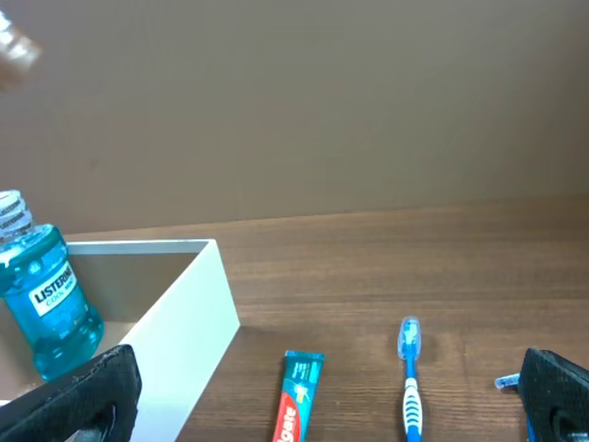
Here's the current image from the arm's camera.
(1) From the camera's view, which of the two is not the leftmost: the blue mouthwash bottle at <26, 269> or the toothpaste tube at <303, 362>?
Solution: the toothpaste tube
(2) If a caption for this image read 'the blue mouthwash bottle at <26, 269> is on the left, the toothpaste tube is on the right', would the caption contain an error?
Solution: no
(3) To get the box at <153, 283> out of the picture by the longest sideways route, do I slide it left or right?
Solution: right
